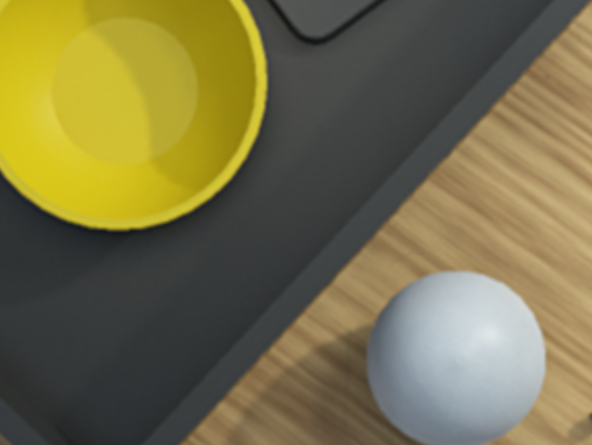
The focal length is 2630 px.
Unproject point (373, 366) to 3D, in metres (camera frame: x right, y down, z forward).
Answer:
(0.024, 0.045, 0.829)

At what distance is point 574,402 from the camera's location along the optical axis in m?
0.867

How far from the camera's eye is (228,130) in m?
0.852

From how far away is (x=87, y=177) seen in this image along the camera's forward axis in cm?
85.9

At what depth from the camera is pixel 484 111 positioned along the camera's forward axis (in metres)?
0.797

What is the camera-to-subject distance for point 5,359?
2.838ft

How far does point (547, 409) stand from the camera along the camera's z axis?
867 mm

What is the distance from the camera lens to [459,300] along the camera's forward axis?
819 millimetres

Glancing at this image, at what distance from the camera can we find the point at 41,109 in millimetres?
863
